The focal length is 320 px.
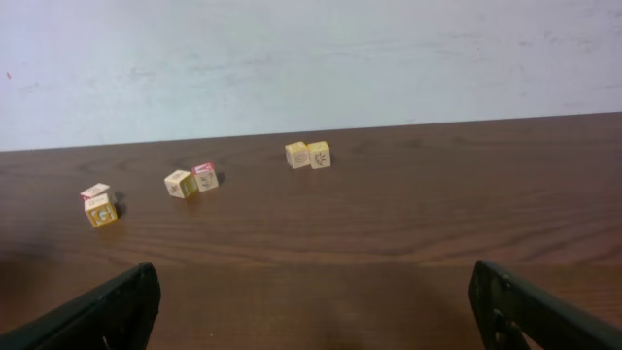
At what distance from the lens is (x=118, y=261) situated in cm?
36.2

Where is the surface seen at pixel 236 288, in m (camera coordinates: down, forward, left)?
(0.113, 0.309, 0.070)

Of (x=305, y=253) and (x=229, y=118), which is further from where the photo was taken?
(x=229, y=118)

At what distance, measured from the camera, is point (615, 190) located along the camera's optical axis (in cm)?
36.0

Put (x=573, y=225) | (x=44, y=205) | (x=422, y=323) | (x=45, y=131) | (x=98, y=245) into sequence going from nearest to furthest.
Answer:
(x=422, y=323), (x=573, y=225), (x=98, y=245), (x=44, y=205), (x=45, y=131)

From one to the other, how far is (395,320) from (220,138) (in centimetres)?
49.4

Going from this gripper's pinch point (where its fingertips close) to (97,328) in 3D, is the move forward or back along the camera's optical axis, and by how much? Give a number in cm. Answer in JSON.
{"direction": "back", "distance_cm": 2.2}

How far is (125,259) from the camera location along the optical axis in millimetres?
364

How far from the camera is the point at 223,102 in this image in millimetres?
603

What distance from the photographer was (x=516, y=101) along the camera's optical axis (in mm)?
540

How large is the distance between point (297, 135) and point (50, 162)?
514 mm

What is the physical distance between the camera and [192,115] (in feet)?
2.054

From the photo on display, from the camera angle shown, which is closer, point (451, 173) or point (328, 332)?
point (328, 332)

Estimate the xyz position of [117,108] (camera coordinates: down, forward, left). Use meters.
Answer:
(-0.133, 0.639, 0.390)

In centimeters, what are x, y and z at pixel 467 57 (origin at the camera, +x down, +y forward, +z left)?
(-19.0, 51.4, -26.2)

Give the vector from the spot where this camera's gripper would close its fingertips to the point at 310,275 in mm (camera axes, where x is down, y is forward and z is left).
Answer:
(66, 216, -3)

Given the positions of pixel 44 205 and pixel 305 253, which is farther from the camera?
pixel 44 205

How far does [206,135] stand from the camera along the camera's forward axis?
0.646m

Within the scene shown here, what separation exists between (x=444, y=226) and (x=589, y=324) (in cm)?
30.2

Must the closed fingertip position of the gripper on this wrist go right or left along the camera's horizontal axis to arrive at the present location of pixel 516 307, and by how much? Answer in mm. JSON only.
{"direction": "right", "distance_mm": 48}

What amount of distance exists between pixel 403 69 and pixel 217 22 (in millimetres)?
327

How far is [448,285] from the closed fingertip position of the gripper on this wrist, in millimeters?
234

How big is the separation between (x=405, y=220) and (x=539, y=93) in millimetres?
378

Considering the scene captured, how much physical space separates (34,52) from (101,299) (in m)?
0.761

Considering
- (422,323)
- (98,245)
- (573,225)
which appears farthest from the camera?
(98,245)

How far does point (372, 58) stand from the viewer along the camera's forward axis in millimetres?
531

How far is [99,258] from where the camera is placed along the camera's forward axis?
0.372m
